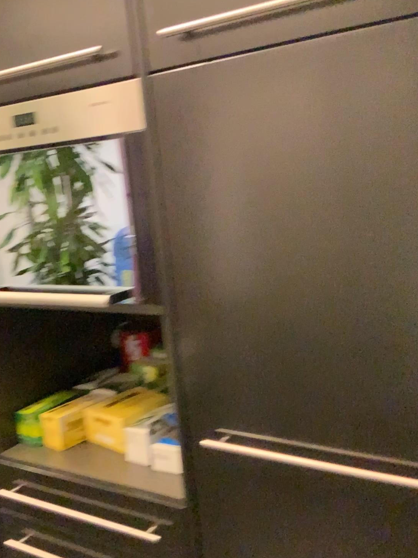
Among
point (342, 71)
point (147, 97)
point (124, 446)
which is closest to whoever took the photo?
point (342, 71)

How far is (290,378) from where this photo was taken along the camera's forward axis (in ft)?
3.12

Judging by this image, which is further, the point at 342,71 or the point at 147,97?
the point at 147,97

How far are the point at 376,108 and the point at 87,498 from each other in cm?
97

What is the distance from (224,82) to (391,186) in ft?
0.95

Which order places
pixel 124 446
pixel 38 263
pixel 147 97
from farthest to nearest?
1. pixel 124 446
2. pixel 38 263
3. pixel 147 97

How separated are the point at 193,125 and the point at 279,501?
63 cm

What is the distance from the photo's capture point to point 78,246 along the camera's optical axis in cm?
115

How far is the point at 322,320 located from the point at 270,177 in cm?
22

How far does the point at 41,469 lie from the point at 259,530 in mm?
556

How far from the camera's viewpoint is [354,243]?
2.80 ft

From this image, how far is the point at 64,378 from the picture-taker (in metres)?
1.56

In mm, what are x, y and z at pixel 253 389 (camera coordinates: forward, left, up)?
(996, -73, -181)

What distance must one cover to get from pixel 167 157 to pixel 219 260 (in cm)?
19

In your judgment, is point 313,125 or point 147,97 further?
point 147,97

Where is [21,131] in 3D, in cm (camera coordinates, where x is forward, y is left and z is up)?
(118, 37, 29)

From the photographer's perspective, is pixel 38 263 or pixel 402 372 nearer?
pixel 402 372

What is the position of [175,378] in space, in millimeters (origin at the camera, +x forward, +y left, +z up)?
(1057, 57, -173)

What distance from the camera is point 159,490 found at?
116 cm

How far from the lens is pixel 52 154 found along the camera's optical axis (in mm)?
1160

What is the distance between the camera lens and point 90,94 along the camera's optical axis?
1.06 meters

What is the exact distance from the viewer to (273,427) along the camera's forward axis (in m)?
1.00

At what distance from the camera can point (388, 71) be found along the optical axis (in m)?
0.79
